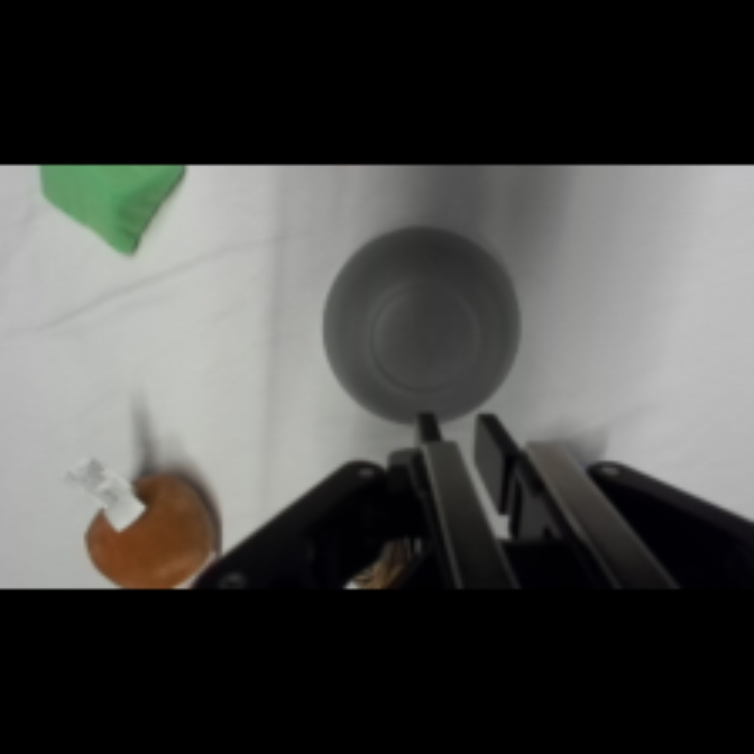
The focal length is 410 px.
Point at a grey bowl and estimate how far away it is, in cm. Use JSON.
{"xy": [419, 321], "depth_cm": 30.3}
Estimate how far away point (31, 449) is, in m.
0.404
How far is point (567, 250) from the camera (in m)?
0.348
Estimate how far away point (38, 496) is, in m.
0.415
